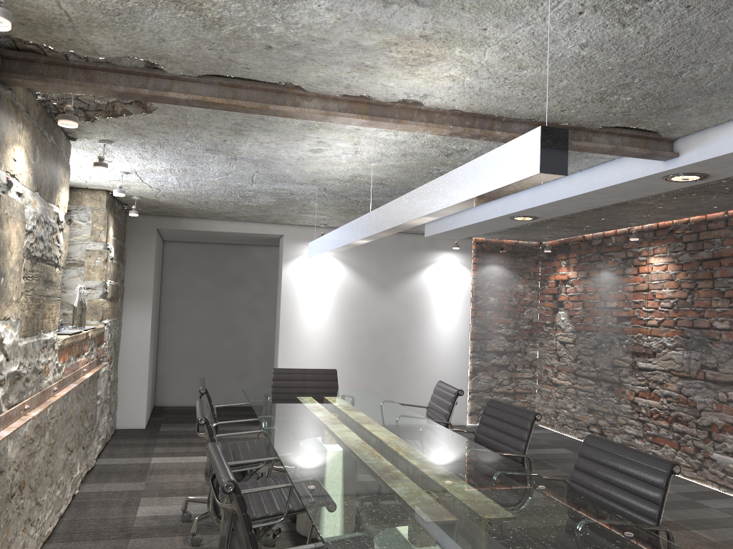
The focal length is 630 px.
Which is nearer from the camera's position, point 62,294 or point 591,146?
point 591,146

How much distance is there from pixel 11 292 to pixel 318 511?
155cm

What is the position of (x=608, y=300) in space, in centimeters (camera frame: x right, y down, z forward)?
(185, 20, 486)

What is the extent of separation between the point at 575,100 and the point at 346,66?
36.9 inches

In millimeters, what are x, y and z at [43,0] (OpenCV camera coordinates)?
(-934, -793, 1834)

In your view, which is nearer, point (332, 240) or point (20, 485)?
point (20, 485)

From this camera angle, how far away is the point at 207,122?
3027 mm

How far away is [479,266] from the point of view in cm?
712

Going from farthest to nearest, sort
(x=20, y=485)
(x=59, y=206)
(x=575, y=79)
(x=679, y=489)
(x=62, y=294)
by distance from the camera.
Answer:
(x=62, y=294), (x=679, y=489), (x=59, y=206), (x=20, y=485), (x=575, y=79)

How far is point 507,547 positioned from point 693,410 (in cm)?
293

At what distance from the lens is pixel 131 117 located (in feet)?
9.82

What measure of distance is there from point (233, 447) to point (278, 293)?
3315 mm

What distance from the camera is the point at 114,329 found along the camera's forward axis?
574 cm

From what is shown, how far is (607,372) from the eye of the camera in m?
4.83

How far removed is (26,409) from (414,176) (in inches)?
100

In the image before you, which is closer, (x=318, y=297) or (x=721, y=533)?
(x=721, y=533)

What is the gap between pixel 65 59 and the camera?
90.7 inches

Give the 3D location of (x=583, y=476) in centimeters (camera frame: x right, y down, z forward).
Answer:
(82, 77, 240)

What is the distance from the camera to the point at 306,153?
3.56 metres

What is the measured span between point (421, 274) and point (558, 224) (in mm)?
1948

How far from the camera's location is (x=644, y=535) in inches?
68.2

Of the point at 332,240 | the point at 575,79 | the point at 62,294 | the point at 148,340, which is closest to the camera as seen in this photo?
the point at 575,79

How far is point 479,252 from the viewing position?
23.3 feet
